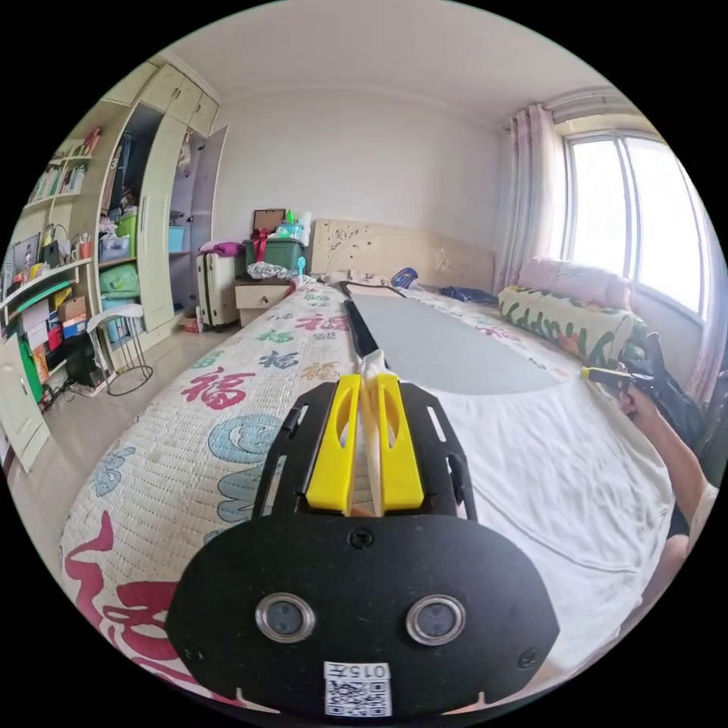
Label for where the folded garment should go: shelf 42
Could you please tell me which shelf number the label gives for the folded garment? The label gives shelf 42 for the folded garment.
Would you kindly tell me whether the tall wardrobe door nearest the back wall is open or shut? It is open.
Find the depth of the printed quilt at column 227, row 394. Use feet. Digits only. 1.2
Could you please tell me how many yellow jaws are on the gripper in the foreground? There are two yellow jaws on the gripper in the foreground.
depth of the suitcase at column 216, row 286
Use feet. Digits only. 6.4
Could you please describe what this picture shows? A fisheye view of a bedroom shows a black and yellow gripper over a bed with a patterned cover and a white garment laid out on it, with shelves and cupboards on the left and a bright window on the right.
